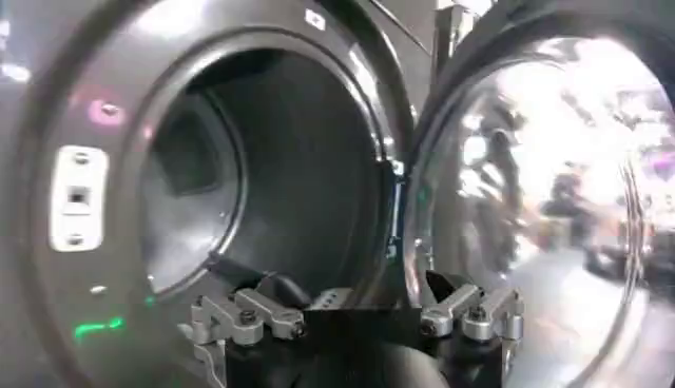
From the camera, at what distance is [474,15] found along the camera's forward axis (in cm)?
75.8

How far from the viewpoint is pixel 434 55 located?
716 millimetres

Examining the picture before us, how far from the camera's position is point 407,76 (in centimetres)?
63.2

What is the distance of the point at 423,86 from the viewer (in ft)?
2.235
